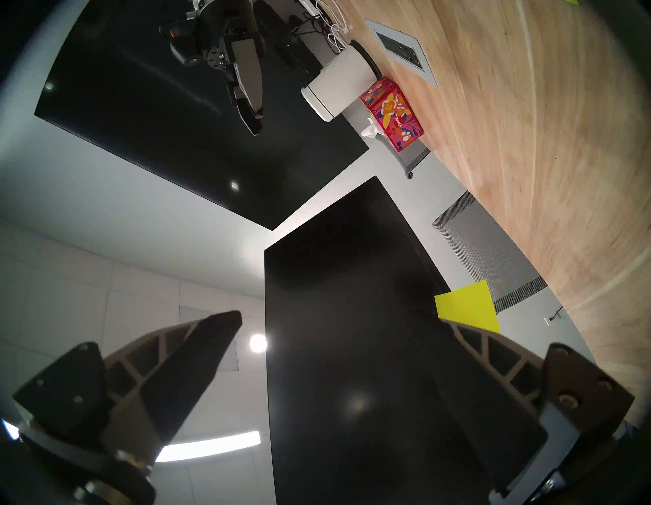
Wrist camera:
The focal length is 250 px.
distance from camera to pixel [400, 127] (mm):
851
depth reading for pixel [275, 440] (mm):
363
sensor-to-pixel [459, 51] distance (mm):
294
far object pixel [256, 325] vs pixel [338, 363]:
pixel [256, 325]
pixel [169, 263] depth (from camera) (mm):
2079
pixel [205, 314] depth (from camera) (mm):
2343
